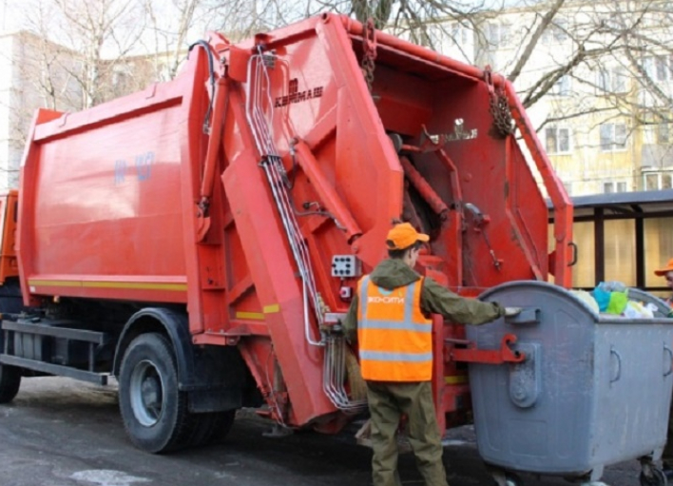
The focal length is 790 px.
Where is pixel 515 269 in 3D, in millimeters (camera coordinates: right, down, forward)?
(1249, 186, 5509)

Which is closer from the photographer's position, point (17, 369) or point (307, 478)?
point (307, 478)

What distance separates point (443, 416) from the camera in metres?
4.34

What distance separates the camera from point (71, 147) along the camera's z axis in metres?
7.36

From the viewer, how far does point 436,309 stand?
403 centimetres

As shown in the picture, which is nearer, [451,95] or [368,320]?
[368,320]

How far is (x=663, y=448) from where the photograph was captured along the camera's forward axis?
476 centimetres

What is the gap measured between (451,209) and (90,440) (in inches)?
139

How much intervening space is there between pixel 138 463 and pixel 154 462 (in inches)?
4.4

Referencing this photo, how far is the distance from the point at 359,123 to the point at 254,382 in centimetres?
214

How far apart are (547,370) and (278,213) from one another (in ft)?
6.19

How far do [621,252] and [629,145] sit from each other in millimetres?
18723

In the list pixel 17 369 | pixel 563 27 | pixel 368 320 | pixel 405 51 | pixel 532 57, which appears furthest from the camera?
pixel 532 57

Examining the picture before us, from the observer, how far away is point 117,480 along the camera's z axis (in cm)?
517

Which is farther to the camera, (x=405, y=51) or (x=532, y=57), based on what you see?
(x=532, y=57)

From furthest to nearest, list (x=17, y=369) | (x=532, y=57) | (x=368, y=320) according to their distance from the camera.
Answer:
1. (x=532, y=57)
2. (x=17, y=369)
3. (x=368, y=320)

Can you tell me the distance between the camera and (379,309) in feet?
13.3

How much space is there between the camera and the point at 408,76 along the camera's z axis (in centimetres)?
573

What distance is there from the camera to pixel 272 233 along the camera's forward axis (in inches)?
194

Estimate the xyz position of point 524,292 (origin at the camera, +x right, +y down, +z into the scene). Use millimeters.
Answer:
(1001, 263, 4210)

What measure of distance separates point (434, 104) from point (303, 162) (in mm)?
1503

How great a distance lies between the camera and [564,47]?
1471 centimetres

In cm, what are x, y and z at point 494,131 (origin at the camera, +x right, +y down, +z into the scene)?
(112, -79, 563)
